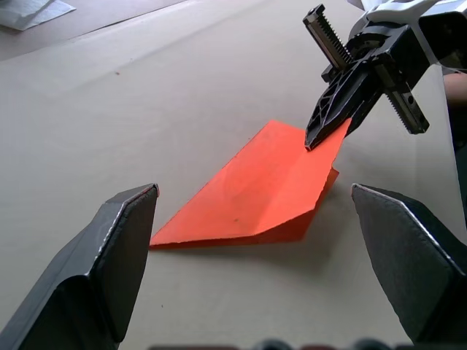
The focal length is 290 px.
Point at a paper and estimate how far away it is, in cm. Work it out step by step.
Pixel: (261, 200)
Edges: (228, 162), (302, 236)
Apparent size = √((302 - 228)² + (236 - 162)²) = 105 px
Real size ≈ 7.4 cm
Depth = focal length · real size / apparent size = 290 · 7.4 / 105 = 20.4 cm
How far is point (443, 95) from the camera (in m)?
0.42
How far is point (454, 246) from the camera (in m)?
0.06
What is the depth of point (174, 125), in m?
0.22
